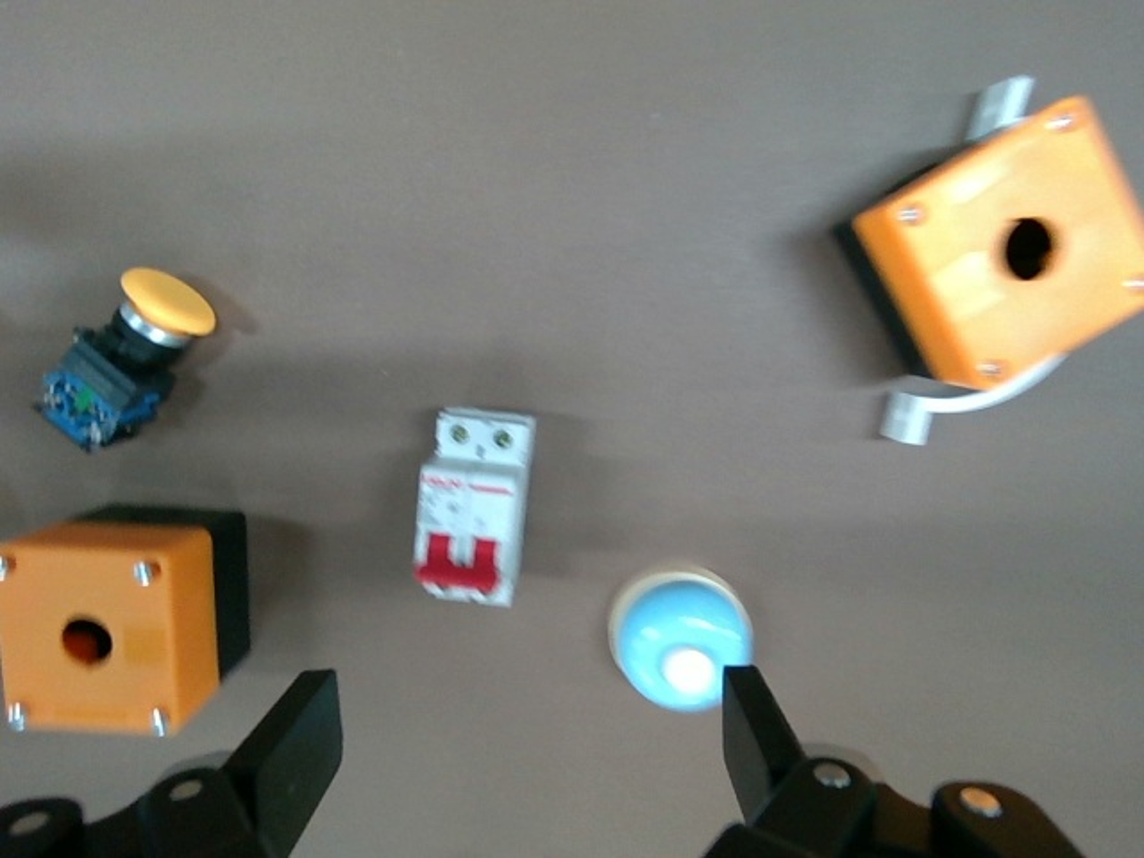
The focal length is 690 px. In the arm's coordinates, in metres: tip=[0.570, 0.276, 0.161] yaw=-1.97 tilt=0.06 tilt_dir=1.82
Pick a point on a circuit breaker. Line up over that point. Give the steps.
Circuit breaker: pixel (474, 483)
Where the gripper would land: (567, 504)
Gap right in the picture ≈ -0.032 m
Gap up in the picture ≈ 0.024 m
Picture right, in the arm's axes = (cos(yaw), sin(yaw)) = (cos(-1.97), sin(-1.97)) = (-0.389, -0.921)
Picture up, in the arm's axes = (-sin(yaw), cos(yaw)) = (0.921, -0.389)
Move = gap right * picture right + gap up * picture up = -0.032 * (-0.389, -0.921) + 0.024 * (0.921, -0.389) = (0.035, 0.020) m
Goal = tip + move = (0.570, 0.276) + (0.035, 0.020) = (0.605, 0.296) m
Distance to move = sqrt(0.035^2 + 0.020^2) = 0.040 m
Lined up already (within 0.02 m)? 0.040 >= 0.02, so no
